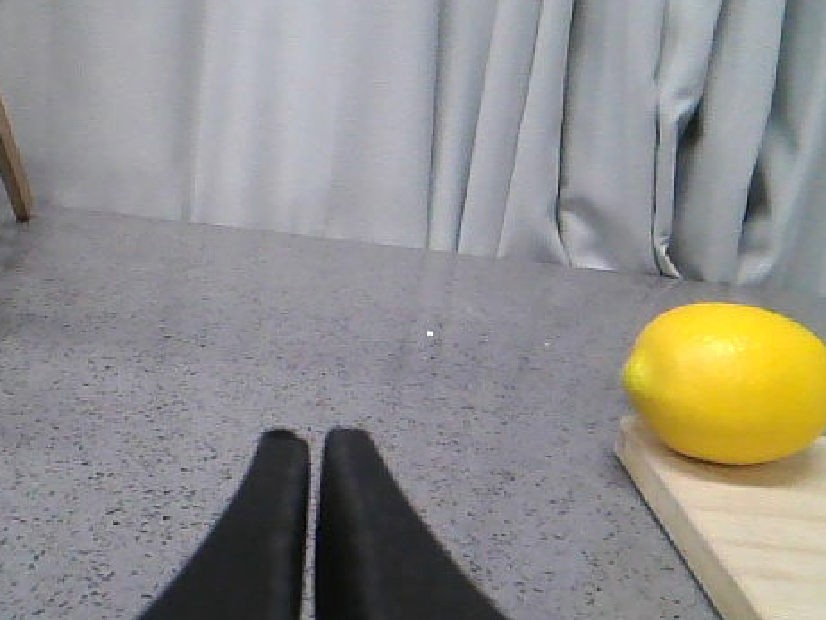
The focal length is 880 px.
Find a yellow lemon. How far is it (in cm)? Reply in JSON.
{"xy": [732, 381], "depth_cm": 33.1}
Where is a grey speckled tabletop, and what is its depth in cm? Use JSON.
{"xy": [193, 367], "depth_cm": 44.3}
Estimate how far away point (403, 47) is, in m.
0.679
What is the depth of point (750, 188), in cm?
70.4
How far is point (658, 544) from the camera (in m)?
0.332
